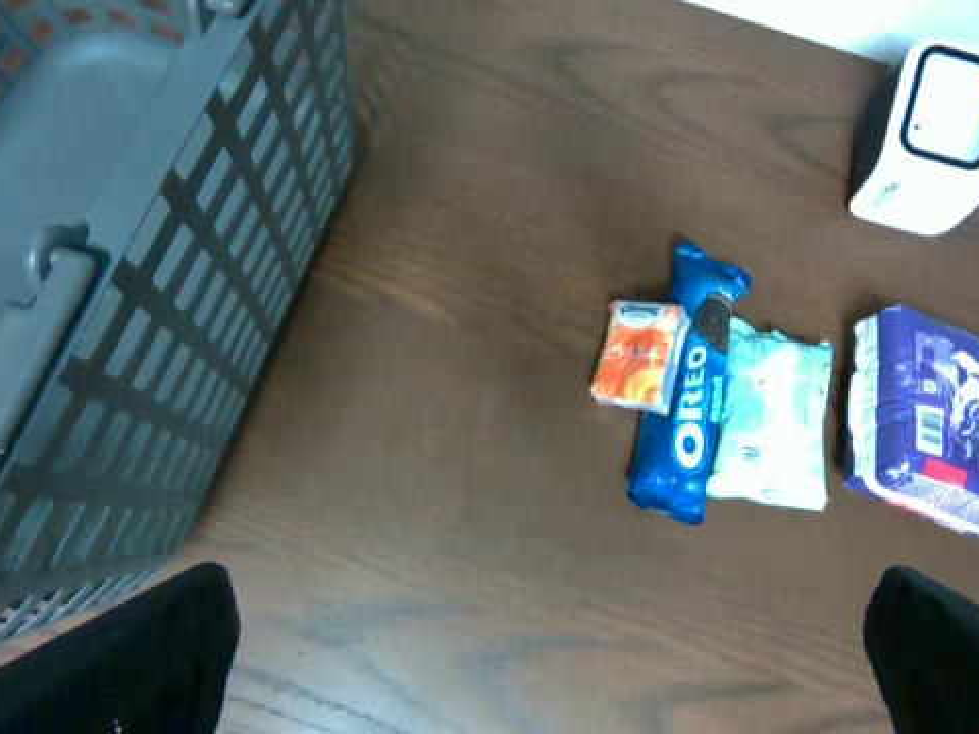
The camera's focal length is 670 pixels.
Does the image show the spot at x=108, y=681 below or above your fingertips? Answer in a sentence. In the image, the spot at x=108, y=681 is below the fingertips.
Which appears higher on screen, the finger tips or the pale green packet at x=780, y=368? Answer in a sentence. The pale green packet at x=780, y=368 is higher in the photo.
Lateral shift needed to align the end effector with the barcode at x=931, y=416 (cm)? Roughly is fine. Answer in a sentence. In the left-right direction, the barcode at x=931, y=416 is displaced from the claw by 25cm right.
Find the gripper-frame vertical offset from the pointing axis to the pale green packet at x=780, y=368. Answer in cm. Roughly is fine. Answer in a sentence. The up/down offset of the pale green packet at x=780, y=368 from the tool axis, in the end effector's frame, is 13cm down.
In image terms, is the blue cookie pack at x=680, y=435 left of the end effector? no
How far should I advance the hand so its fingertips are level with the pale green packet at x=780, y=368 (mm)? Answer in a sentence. The approach depth from the fingertips to the pale green packet at x=780, y=368 is about 338mm.
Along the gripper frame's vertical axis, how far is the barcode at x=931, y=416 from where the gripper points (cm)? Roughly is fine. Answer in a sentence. The gripper's vertical error to the barcode at x=931, y=416, expressed in its own frame, is 15cm down.
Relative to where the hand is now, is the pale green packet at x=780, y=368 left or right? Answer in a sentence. Horizontally, the pale green packet at x=780, y=368 is offset from the gripper to the right.
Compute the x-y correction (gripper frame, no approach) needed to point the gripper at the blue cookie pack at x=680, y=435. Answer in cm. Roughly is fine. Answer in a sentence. In gripper coordinates, pointing the fingers straight at the blue cookie pack at x=680, y=435 calls for a shift of 9cm right and 16cm down.
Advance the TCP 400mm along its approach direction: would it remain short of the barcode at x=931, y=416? no
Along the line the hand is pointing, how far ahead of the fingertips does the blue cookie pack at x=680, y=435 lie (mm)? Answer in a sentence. The forward offset of the blue cookie pack at x=680, y=435 from the gripper's fingertips along the gripper's axis is 304mm.
